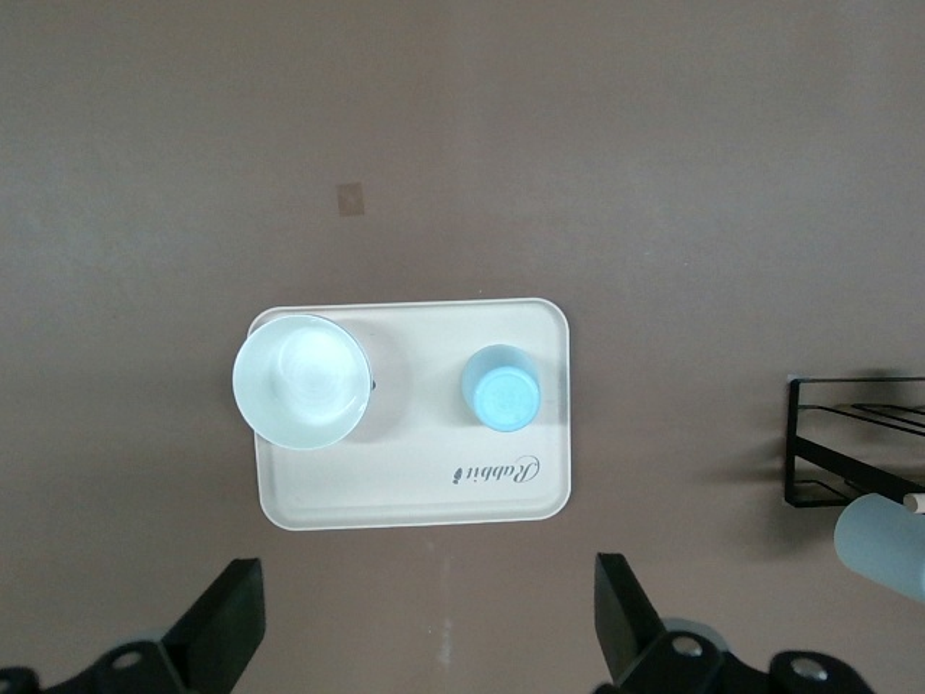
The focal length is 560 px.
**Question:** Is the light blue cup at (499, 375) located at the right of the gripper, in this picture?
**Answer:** Yes

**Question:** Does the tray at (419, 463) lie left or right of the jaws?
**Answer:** It's left for the tray at (419, 463).

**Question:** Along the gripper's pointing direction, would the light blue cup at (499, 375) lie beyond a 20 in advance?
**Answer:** No

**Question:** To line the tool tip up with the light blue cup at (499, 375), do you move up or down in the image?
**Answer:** In the picture, up.

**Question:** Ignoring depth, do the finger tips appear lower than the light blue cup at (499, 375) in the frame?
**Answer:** Yes.

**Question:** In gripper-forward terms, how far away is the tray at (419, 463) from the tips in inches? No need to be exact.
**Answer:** I'd say 15 in.

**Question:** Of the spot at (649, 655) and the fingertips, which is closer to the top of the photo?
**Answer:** The fingertips are closer to the top edge than the spot at (649, 655).

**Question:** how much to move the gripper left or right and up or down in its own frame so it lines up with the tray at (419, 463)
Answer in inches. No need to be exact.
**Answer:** Move the gripper 1 in to the left and 3 in down.

